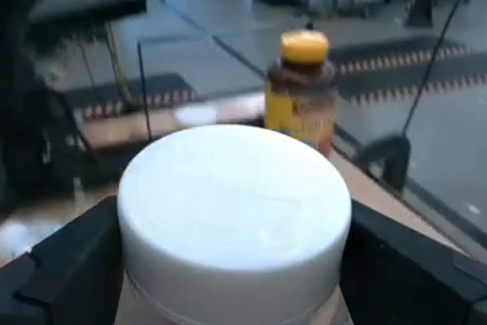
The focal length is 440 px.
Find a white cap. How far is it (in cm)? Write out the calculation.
Pixel: (235, 200)
Edges: (122, 231), (347, 231)
Span in pixels = 347 − 122 = 225 px
True span ≈ 4.4 cm
Distance from the camera = focal length × true span ÷ span in pixels = 440 × 4.4 ÷ 225 = 8.6 cm
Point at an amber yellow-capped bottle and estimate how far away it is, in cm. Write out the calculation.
Pixel: (300, 74)
Edges: (266, 90), (336, 93)
Span in pixels = √((336 − 266)² + (93 − 90)²) = 70 px
True span ≈ 6.8 cm
Distance from the camera = focal length × true span ÷ span in pixels = 440 × 6.8 ÷ 70 = 42.7 cm
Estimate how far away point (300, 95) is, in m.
0.425
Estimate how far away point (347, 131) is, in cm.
231.1
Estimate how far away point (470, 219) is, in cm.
168.2
